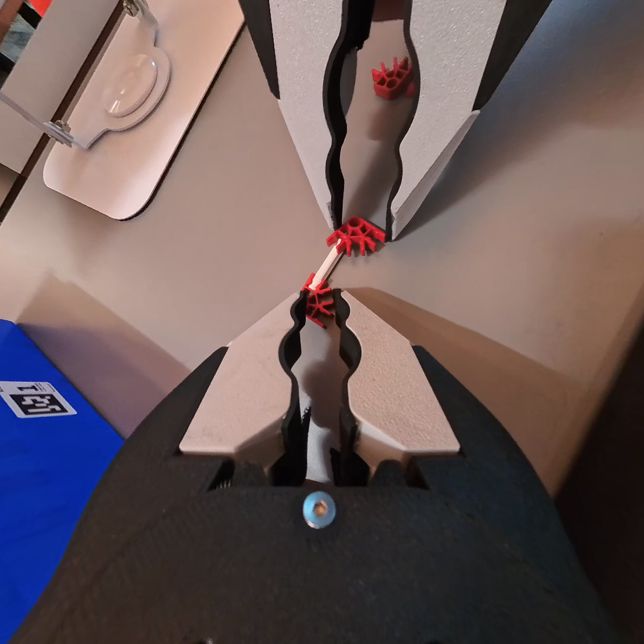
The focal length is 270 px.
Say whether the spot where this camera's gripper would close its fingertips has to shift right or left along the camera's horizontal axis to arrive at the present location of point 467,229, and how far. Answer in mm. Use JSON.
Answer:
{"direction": "right", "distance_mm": 75}

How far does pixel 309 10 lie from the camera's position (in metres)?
0.085

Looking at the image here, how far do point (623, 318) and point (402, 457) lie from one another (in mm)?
123

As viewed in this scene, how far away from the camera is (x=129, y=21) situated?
0.901 feet

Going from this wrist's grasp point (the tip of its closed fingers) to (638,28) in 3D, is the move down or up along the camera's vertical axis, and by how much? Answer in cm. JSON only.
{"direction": "up", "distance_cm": 12.7}

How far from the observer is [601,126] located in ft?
0.422

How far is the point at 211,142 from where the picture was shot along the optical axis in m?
0.211

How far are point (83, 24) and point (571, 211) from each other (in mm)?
529

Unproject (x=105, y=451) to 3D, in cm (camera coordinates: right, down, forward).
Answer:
(-12.8, 7.7, 16.0)

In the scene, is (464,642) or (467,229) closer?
(464,642)

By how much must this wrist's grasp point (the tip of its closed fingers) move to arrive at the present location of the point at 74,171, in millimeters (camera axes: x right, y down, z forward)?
(-235, -128, 105)

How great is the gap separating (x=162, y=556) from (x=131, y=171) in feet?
0.932

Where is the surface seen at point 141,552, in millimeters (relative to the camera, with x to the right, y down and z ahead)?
(-29, 37, 44)

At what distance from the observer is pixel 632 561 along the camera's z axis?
0.087 meters

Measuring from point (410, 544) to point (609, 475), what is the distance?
105mm

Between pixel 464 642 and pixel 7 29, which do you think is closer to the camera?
pixel 464 642

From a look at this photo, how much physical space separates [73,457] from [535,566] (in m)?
0.197

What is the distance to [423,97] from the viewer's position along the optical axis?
9.1 centimetres

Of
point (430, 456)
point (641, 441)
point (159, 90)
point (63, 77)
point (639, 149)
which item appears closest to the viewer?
point (430, 456)

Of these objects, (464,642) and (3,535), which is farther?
(3,535)

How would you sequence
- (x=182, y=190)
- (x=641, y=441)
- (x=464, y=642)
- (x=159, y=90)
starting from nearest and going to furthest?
(x=464, y=642) < (x=641, y=441) < (x=182, y=190) < (x=159, y=90)

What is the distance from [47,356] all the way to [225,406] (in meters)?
0.252

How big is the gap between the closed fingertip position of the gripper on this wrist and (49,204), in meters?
0.307

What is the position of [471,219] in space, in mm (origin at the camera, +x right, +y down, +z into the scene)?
(77, -53, 139)

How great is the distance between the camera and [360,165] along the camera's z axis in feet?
0.544

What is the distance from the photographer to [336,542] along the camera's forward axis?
0.148ft

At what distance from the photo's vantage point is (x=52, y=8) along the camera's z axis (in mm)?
351
